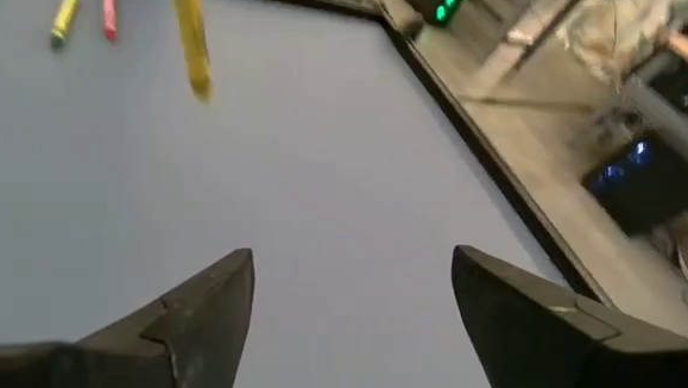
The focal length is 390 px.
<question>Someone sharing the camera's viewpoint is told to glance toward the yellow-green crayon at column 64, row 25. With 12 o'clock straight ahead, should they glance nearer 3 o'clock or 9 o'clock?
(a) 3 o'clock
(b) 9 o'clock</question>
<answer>(b)</answer>
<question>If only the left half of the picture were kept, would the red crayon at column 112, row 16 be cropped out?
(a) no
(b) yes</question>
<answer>(a)</answer>
